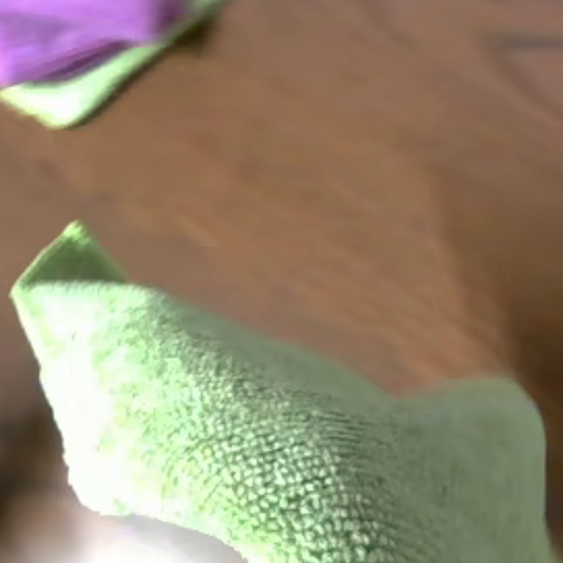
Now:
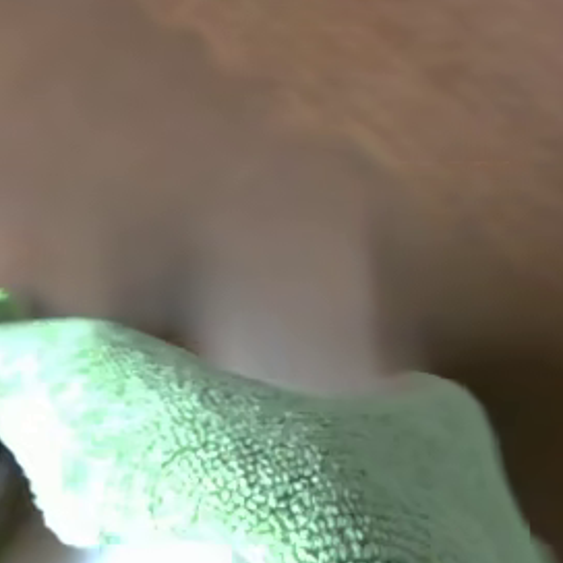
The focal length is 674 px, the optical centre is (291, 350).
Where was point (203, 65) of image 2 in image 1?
[57, 186]
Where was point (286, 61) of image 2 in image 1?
[123, 176]
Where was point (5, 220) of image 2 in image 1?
out of view
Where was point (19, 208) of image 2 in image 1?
out of view
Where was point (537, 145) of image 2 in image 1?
[324, 220]
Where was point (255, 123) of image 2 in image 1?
[102, 228]
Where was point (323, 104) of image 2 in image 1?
[155, 207]
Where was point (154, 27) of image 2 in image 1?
[16, 161]
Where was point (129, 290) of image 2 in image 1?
[5, 377]
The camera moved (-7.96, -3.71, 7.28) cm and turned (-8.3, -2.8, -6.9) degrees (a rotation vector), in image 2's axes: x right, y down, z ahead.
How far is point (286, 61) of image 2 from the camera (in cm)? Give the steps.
Match in image 1: (123, 176)
Lens distortion: small
With the camera's turn undone = (123, 176) rotated by (8.3, 2.8, 6.9) degrees = (179, 52)
Disparity in x = 179 - 286 = -107 px
Pixels from centre = 179 - 291 = -112 px
Depth = (focal length · move right - pixels from centre · move ahead) / disparity = (674 · (-7.96) - (-112) · 7.28) / (-107) = (-5365.04 - (-815.36)) / (-107) = -4549.68 / (-107) = 42.5 cm
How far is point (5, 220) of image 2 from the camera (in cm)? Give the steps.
Match in image 1: out of view, so can't triangulate
Depth by eye ≈ 44.2 cm
